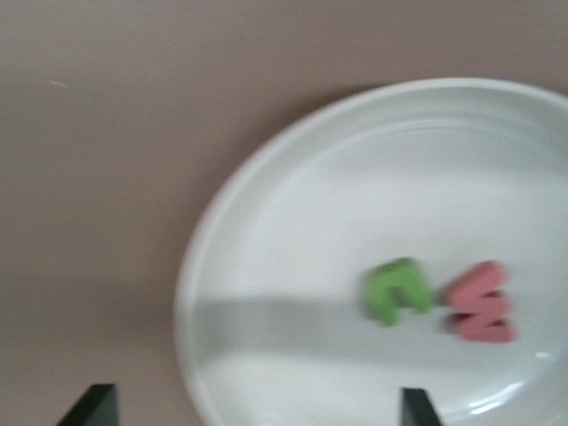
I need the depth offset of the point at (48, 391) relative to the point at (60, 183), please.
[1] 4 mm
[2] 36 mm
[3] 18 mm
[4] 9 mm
[2] 36 mm

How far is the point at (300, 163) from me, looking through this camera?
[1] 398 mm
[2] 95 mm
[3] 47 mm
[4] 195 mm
[4] 195 mm

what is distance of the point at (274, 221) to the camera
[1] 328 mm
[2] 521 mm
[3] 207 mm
[3] 207 mm

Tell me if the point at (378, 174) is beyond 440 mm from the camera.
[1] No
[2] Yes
[1] No

